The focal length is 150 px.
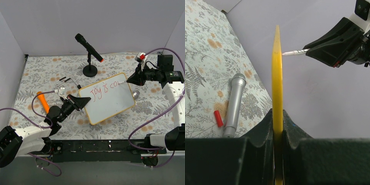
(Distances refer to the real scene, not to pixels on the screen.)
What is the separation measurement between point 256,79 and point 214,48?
240mm

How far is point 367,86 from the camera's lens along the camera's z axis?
0.660 meters

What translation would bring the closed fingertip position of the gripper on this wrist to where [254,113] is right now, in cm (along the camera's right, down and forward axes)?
(-8.2, 5.6, 39.7)

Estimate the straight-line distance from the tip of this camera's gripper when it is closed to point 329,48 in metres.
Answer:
0.243

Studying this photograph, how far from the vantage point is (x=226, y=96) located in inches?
17.61

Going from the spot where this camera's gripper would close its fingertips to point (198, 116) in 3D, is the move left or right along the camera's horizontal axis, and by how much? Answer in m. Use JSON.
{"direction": "left", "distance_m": 0.173}

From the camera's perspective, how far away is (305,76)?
2.401ft

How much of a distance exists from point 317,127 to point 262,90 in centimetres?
32.3

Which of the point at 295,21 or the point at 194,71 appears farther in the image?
the point at 295,21

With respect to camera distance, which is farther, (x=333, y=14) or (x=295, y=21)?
(x=295, y=21)

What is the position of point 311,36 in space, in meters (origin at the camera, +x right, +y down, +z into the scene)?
(0.162, -0.263, 0.706)

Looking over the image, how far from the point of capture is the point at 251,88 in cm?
62.0

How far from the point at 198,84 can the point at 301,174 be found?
40.2cm

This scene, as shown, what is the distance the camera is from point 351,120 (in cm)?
68.7

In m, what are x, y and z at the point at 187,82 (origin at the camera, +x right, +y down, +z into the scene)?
(-0.208, -0.024, 0.351)

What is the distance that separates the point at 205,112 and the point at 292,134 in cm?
32.3

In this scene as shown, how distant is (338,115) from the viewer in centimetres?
70.1

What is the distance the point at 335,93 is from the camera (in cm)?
70.0

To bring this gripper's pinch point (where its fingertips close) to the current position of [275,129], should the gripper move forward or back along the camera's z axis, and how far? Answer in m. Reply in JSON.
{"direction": "back", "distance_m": 0.058}

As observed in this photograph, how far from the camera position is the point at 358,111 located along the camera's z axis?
67.7cm

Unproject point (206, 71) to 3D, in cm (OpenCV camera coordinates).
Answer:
(-19.9, -5.8, 42.8)

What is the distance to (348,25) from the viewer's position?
334 millimetres

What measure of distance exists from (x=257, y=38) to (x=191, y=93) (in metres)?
0.520

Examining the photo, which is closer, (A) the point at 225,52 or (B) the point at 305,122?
(A) the point at 225,52

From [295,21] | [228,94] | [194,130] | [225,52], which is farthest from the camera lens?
[295,21]

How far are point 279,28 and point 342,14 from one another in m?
0.291

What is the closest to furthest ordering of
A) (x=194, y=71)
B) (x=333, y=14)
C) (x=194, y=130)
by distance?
(x=194, y=130) < (x=194, y=71) < (x=333, y=14)
